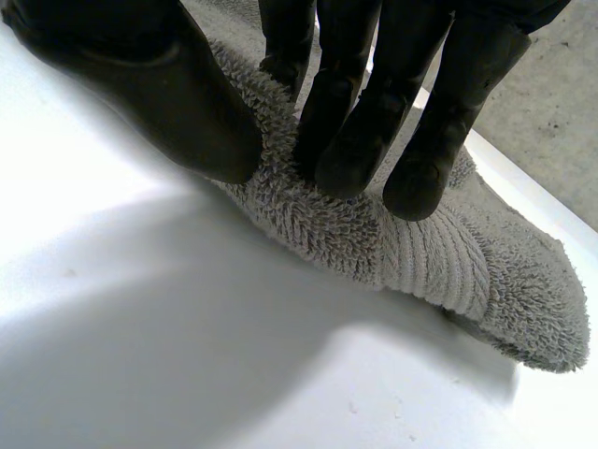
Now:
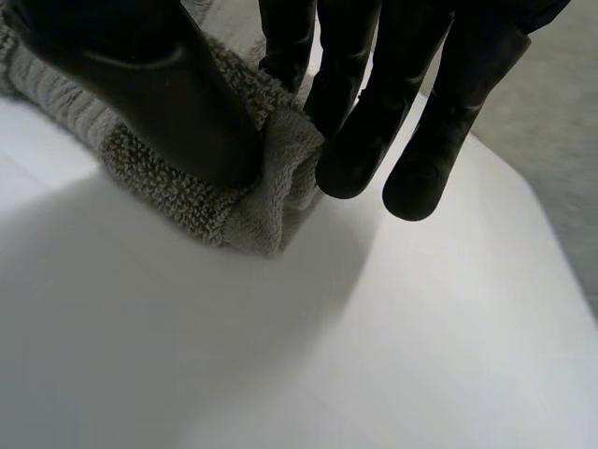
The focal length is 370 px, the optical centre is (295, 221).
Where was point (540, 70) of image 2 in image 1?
out of view
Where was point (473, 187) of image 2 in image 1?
out of view
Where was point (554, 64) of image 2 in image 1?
out of view
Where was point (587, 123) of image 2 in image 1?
out of view
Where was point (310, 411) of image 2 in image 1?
out of view
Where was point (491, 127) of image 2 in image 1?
out of view
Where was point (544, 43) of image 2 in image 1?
out of view
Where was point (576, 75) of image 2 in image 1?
out of view
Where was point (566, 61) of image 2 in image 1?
out of view
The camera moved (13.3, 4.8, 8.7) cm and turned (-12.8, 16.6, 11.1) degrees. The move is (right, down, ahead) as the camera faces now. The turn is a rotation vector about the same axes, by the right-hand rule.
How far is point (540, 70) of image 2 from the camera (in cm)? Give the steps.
In image 1: out of view, so can't triangulate
Depth ≈ 49.4 cm
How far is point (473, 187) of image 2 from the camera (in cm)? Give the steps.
In image 1: out of view, so can't triangulate
Depth ≈ 39.9 cm
